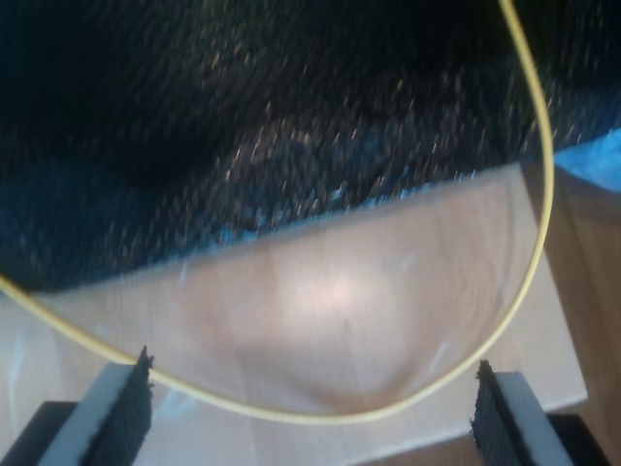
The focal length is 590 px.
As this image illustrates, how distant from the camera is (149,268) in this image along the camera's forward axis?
0.447m

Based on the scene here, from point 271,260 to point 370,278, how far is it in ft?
0.256

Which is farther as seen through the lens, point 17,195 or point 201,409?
point 201,409

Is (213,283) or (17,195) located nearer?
(17,195)

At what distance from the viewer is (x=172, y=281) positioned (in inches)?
17.70

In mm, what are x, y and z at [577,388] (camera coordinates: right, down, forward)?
(197, 120, 451)

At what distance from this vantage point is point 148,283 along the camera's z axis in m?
0.448

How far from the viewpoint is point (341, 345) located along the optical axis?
0.452 meters

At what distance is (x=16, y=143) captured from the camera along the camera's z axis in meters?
0.399

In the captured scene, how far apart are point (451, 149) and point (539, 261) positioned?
0.122 meters

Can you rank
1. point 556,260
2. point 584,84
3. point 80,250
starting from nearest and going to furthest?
point 80,250 → point 584,84 → point 556,260

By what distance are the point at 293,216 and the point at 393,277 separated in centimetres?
10.4

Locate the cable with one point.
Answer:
[321,416]

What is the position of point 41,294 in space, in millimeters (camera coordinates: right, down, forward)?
(-193, 45, 415)

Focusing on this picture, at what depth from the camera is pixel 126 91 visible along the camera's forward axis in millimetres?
408

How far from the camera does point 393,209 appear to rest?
0.467 m

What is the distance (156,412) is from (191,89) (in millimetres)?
235

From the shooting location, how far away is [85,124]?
40.4 centimetres
